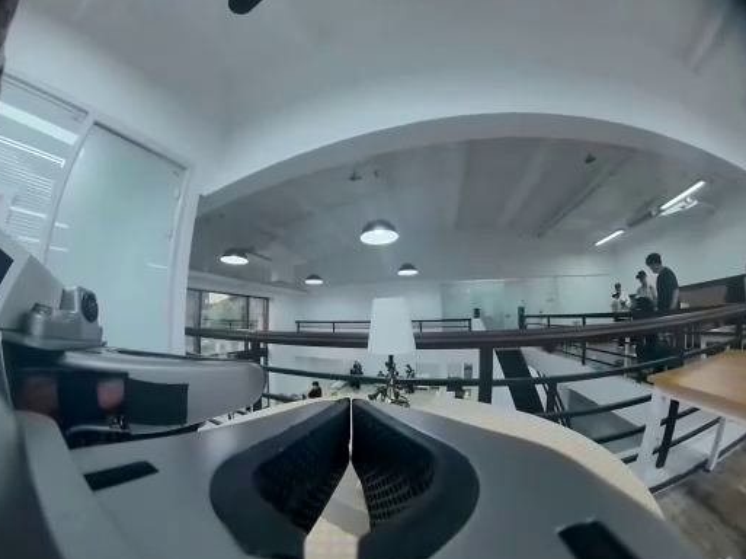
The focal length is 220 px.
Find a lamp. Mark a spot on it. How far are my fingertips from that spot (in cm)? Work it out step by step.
Where the fingertips would meet: at (339, 399), depth ≈ 10.7 cm
Lamp: at (391, 341), depth ≈ 63.5 cm
Forward = object depth − fingertip depth = 63.5 − 10.7 = 52.8 cm
Right of the fingertips ≈ 12.3 cm
Down from the fingertips ≈ 7.9 cm
Distance = √(forward² + right² + down²) = √(52.8² + 12.3² + 7.9²) = 54.8 cm
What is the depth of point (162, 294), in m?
1.336
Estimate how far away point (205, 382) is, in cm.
9.1
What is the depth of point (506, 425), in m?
0.486
